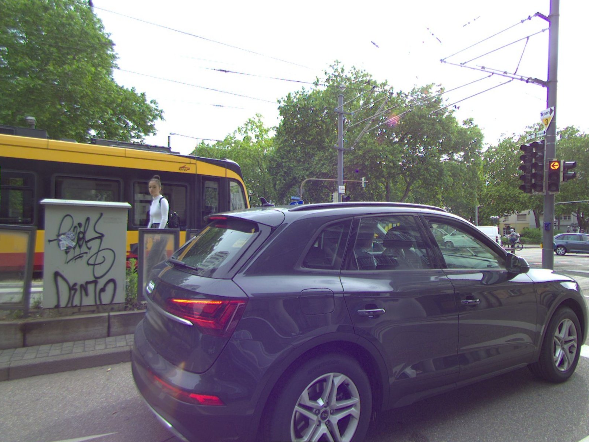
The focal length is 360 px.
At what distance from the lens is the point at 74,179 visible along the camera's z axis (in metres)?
11.1

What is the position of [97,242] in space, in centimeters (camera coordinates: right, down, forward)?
(-227, 24, 428)

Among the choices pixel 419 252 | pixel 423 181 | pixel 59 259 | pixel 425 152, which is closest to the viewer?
pixel 419 252

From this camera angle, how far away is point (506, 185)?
73053 mm

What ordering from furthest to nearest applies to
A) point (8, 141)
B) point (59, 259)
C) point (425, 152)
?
point (425, 152) > point (8, 141) > point (59, 259)

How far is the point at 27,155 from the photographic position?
8.74m

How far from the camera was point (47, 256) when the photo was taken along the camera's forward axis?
4.04m

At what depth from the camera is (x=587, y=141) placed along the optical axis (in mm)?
57348

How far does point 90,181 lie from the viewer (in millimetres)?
11420

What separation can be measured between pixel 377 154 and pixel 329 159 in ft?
27.8

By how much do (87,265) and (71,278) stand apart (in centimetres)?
20

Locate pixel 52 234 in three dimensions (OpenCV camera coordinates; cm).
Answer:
(-263, 14, 405)

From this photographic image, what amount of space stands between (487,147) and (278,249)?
8558 cm

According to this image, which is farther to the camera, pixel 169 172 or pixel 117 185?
pixel 169 172

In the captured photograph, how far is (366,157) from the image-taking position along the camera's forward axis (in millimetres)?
35728

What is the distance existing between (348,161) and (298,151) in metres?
11.0

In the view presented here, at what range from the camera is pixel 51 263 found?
4.04 meters

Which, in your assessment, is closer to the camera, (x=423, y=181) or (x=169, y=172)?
(x=169, y=172)

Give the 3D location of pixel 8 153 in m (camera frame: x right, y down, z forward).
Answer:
(-6.56, -1.49, 8.58)

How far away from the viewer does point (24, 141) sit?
870cm

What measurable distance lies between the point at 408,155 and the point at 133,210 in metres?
31.3

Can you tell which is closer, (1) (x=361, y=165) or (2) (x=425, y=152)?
(2) (x=425, y=152)

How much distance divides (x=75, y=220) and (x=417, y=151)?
120ft
